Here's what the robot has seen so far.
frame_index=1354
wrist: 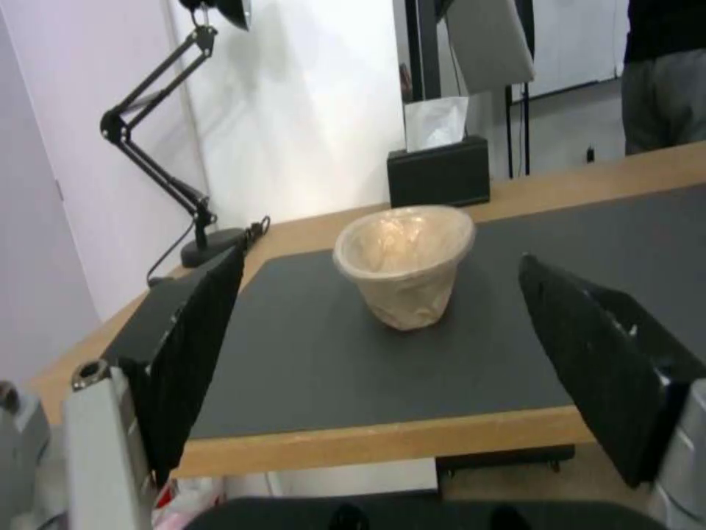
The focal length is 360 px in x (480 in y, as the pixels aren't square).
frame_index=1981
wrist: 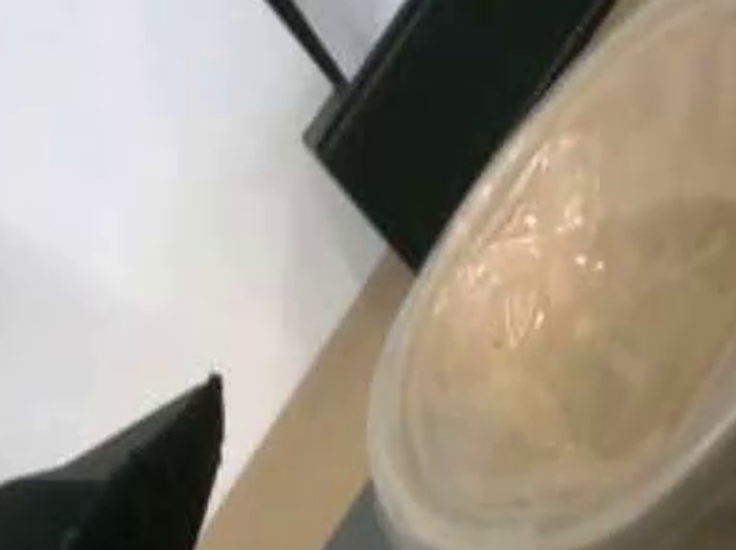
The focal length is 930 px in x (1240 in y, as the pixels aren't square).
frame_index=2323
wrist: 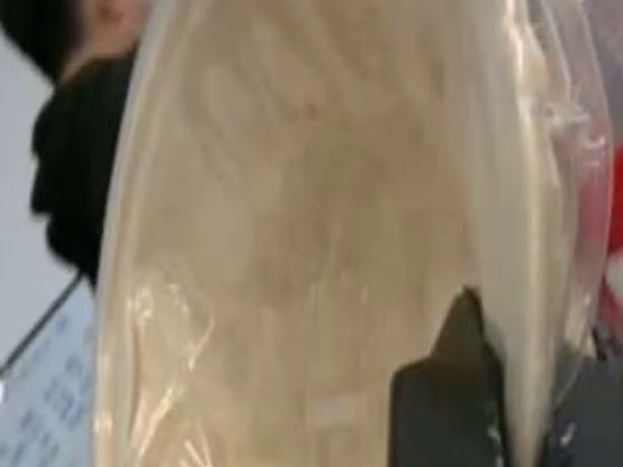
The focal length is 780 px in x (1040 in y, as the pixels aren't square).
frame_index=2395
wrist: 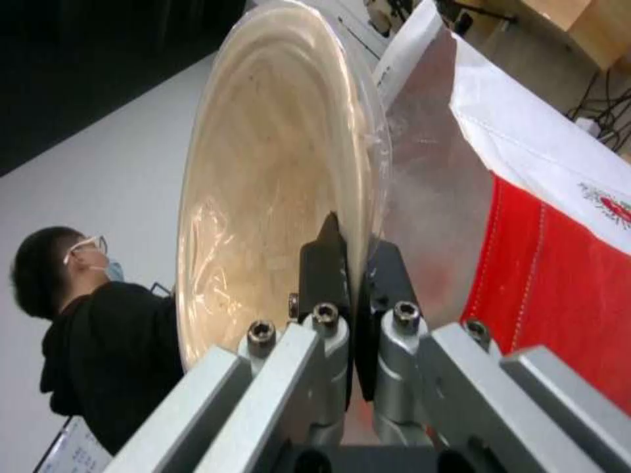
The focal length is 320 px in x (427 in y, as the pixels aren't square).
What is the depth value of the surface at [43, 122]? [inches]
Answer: 122 inches
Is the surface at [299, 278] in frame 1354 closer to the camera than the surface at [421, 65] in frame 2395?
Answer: no
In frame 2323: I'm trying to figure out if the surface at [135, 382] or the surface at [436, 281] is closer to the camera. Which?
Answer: the surface at [436, 281]
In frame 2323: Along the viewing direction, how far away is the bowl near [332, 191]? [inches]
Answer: 7 inches
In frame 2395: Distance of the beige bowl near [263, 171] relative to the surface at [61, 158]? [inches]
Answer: 160 inches
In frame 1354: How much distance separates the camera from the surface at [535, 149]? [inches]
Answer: 111 inches
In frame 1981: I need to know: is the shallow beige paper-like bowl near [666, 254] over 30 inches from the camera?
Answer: no
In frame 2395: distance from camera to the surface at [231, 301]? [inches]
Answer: 8 inches
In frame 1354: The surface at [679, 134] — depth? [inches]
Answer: 38 inches
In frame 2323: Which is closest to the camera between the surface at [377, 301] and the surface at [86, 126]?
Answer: the surface at [377, 301]
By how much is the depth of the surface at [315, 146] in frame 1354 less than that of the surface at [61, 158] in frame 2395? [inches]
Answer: 94 inches
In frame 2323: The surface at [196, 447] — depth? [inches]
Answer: 8 inches
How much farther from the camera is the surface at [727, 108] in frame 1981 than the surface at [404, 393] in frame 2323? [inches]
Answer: 5 inches
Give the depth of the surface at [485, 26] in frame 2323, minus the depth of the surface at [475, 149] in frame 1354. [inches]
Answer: -22 inches
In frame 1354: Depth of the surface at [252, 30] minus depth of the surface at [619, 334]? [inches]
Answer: 30 inches
